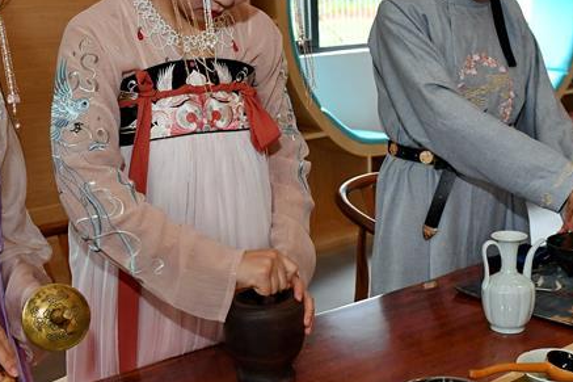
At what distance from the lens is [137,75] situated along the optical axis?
157cm

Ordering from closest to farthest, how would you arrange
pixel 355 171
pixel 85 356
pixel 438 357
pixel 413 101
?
pixel 438 357 → pixel 85 356 → pixel 413 101 → pixel 355 171

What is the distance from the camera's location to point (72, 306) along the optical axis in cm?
113

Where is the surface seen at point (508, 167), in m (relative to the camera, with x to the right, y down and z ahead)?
(0.48, -0.05, 1.88)

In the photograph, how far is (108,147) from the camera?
1.47 m

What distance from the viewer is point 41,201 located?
3.29 m

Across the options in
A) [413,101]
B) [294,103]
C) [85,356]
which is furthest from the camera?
[294,103]

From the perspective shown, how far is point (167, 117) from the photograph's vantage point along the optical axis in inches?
63.5

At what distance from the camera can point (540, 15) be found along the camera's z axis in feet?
18.0

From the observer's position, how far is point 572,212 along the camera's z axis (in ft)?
5.97

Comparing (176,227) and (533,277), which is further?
(533,277)

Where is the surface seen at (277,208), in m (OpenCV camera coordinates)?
(-0.02, 0.03, 1.72)

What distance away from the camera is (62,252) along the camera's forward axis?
3166 mm

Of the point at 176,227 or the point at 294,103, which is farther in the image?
the point at 294,103

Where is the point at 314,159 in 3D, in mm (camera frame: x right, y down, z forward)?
(148, -169, 4628)

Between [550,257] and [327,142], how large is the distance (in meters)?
2.71

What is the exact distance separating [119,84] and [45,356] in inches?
78.8

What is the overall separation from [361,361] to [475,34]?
1015 mm

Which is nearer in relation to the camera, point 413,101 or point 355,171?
point 413,101

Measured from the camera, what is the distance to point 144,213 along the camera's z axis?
1.45 metres

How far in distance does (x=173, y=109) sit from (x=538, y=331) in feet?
2.54

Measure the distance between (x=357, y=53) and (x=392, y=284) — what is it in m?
3.49

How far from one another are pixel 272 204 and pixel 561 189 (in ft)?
2.01
